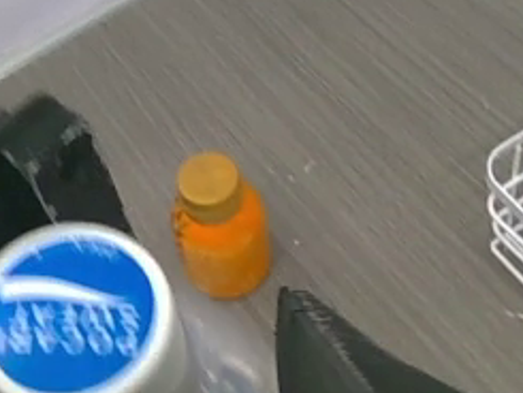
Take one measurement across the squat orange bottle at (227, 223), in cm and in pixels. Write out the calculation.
Physical size ≈ 6.0 cm
Edges: (173, 235), (265, 216)
Size in the image = √((265 - 173)² + (235 - 216)²) = 94 px
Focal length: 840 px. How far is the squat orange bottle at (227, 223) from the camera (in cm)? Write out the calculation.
Distance from the camera = focal length × physical size / size in the image = 840 × 6.0 / 94 = 53.6 cm
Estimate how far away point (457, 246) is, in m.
0.584
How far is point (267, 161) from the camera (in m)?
0.652
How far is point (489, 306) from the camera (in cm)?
55.8
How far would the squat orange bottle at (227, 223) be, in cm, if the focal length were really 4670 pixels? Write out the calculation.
Distance from the camera = focal length × physical size / size in the image = 4670 × 6.0 / 94 = 298.1 cm
